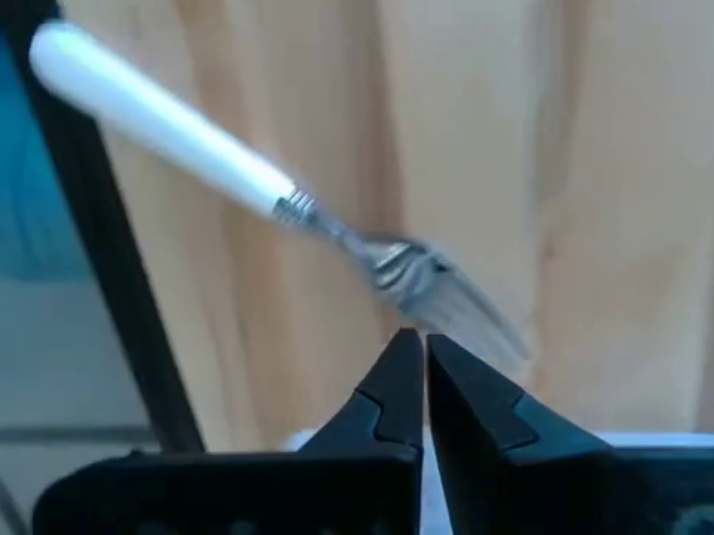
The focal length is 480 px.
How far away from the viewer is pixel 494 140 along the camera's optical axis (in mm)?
131

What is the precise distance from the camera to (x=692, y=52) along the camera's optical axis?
0.371ft

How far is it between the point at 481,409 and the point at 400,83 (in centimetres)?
9.5

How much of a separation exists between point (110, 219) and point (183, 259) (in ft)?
0.086

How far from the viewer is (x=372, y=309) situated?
0.159 meters

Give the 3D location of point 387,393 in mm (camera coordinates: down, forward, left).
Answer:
(19, 73, -5)

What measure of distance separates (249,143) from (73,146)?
2.24 inches

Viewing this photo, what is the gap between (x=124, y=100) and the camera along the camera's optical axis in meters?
0.141

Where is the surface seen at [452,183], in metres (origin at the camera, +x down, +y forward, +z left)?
(-0.024, 0.138, -0.028)

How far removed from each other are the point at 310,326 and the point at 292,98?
0.241ft

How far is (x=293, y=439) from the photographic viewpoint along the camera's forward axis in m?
0.187

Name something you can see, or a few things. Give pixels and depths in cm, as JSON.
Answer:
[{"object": "tines", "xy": [441, 297], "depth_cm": 15.1}, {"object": "white-handled fork", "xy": [185, 127], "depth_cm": 14.2}]

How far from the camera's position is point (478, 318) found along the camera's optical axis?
0.152 m

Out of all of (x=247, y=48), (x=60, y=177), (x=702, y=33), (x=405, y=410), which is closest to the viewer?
(x=405, y=410)

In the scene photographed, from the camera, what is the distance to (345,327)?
164mm

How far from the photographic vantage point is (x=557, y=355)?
15.2 centimetres

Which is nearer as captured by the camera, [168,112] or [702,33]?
[702,33]

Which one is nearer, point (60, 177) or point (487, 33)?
point (487, 33)
